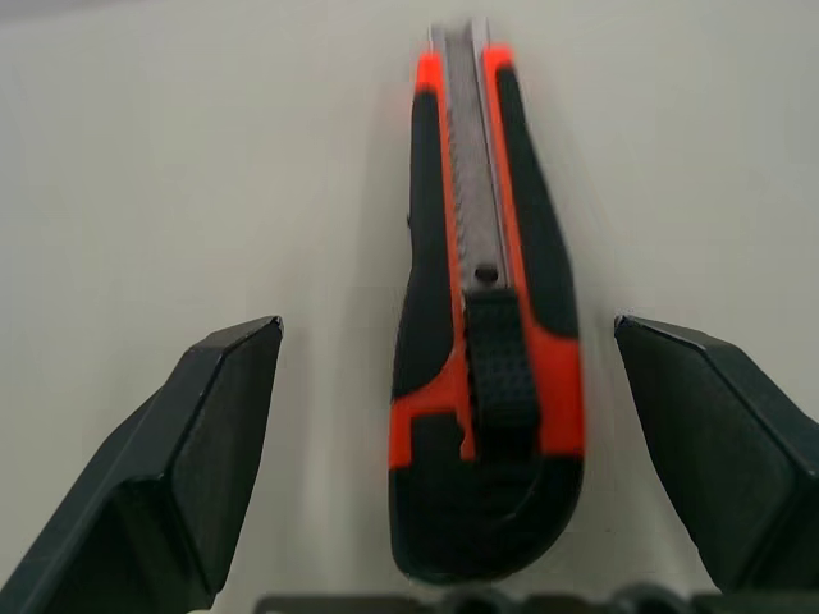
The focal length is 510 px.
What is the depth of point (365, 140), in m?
0.14
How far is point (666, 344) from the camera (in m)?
0.08
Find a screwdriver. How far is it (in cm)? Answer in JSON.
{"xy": [488, 395], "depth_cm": 9.1}
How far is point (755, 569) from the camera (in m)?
0.06
